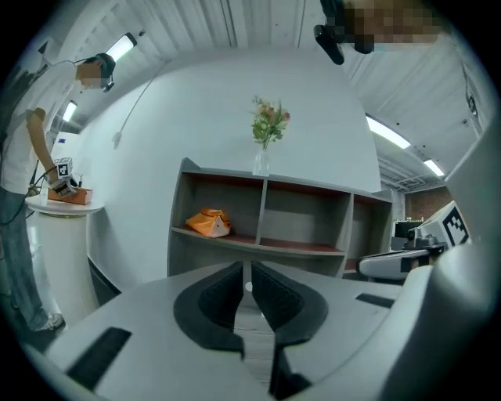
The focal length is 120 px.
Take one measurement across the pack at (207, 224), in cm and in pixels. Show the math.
True size ≈ 9.5 cm
Opposite edges: (206, 236), (210, 209)
Apparent size = √((210 − 206)² + (236 − 209)²) = 27 px
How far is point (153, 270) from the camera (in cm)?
50.0
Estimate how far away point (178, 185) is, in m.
0.39
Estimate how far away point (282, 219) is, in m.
0.47
